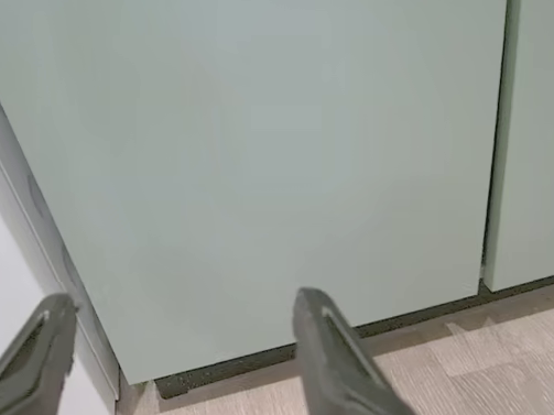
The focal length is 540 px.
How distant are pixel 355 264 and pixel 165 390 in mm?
290

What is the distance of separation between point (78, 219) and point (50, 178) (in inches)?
1.87

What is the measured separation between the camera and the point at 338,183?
0.518m

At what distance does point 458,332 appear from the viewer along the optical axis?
716 millimetres

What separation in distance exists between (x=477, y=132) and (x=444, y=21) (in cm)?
11.7

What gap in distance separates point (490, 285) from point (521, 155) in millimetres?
164

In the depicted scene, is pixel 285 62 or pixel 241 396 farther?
pixel 241 396

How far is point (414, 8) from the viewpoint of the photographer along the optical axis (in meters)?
0.451

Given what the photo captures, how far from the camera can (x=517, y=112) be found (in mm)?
531

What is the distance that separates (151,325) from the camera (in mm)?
547

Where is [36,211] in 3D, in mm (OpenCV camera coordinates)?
(-219, 5, 466)

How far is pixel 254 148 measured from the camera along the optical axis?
1.553 ft

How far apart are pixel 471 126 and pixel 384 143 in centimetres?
8.2

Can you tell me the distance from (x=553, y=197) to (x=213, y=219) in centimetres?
35.0

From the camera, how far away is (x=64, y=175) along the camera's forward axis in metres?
0.434

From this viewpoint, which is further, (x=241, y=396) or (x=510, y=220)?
(x=241, y=396)

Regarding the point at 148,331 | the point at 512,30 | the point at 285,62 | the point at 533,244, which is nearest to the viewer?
the point at 285,62

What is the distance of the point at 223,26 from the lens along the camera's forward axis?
412 millimetres

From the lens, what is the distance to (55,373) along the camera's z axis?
83 millimetres

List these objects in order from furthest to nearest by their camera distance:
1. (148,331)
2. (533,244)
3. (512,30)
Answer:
1. (533,244)
2. (148,331)
3. (512,30)

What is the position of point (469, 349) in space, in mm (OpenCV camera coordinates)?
(229, 173, 693)

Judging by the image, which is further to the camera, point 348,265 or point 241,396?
point 241,396

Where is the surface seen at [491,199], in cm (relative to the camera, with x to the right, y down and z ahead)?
(21.3, -0.6, 58.6)
